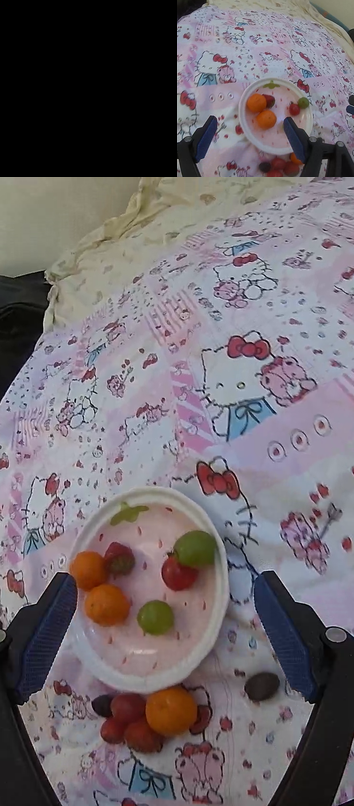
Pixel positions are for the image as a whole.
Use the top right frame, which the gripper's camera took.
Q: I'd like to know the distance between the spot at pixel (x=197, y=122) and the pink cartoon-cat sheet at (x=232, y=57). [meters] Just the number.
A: 0.210
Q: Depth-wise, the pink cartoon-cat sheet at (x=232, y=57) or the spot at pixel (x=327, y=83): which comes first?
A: pink cartoon-cat sheet at (x=232, y=57)
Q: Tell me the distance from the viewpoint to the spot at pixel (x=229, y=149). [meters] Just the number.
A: 0.175
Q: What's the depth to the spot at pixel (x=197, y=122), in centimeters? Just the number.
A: 18.4
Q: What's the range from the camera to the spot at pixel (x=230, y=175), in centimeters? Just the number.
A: 14.9
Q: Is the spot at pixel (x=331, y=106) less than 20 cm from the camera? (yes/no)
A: no
